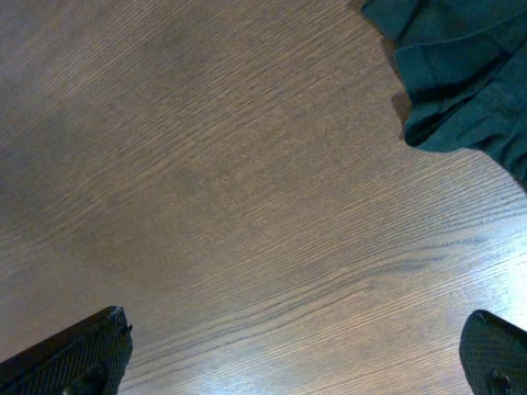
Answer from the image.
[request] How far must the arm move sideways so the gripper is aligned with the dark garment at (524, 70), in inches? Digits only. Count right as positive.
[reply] +6.0
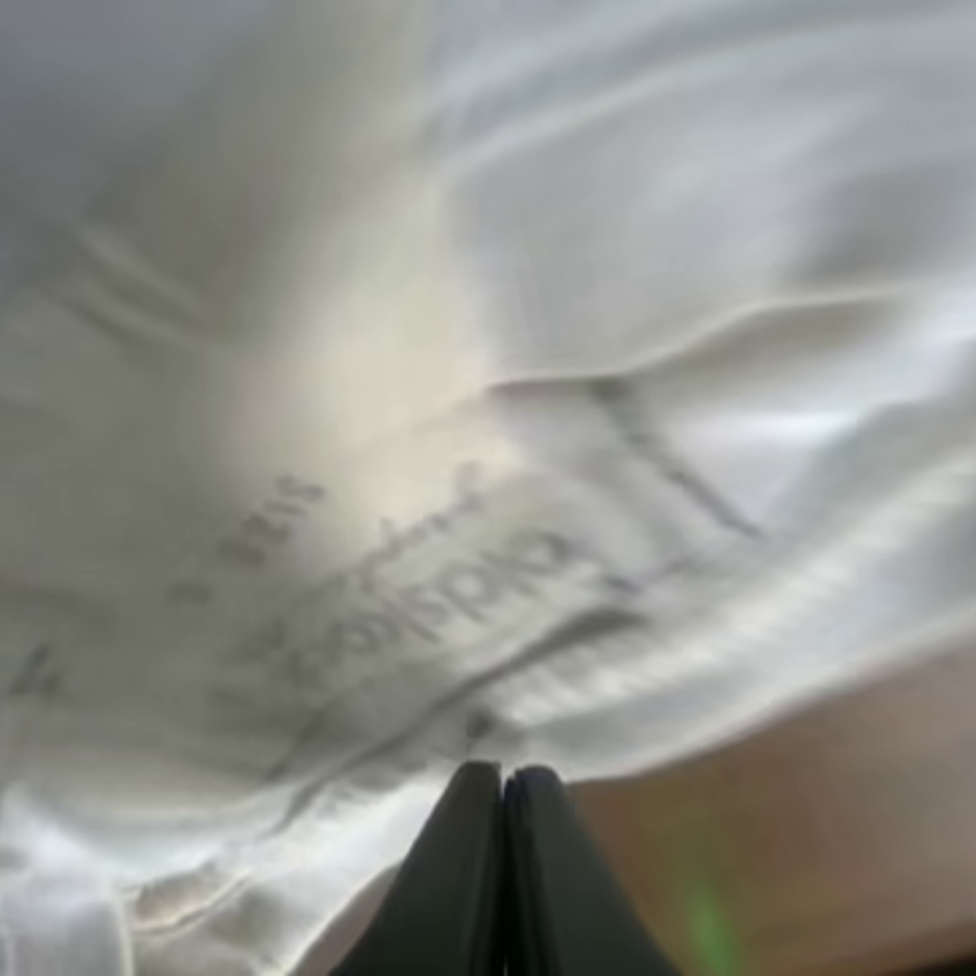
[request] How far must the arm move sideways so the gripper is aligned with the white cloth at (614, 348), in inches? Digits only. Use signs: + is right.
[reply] +0.5
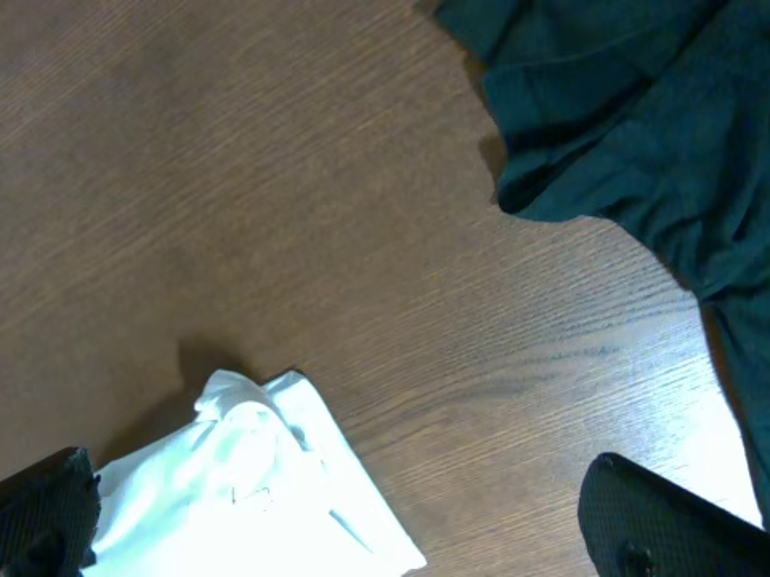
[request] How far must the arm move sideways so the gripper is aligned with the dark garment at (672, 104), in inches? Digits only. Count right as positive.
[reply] +6.0
